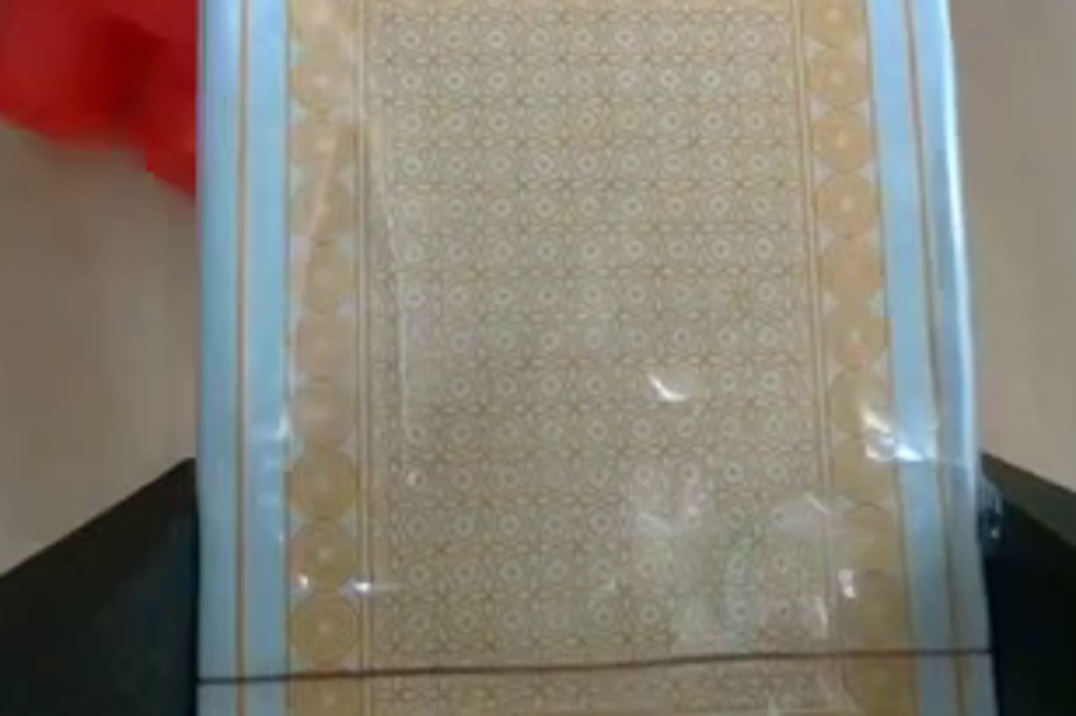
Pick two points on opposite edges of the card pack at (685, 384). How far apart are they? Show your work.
Real span ≈ 6.0 cm
Opposite edges: (204, 384), (972, 384)
Span in the image = 972 - 204 = 768 px
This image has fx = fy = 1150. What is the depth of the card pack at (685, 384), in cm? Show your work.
Depth = focal length * real span / span in the image = 1150 * 6.0 / 768 = 9.0 cm
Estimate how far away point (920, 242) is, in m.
0.09
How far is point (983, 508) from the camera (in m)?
0.09
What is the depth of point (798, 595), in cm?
8.7
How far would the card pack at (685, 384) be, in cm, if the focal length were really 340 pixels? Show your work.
Depth = focal length * real span / span in the image = 340 * 6.0 / 768 = 2.7 cm
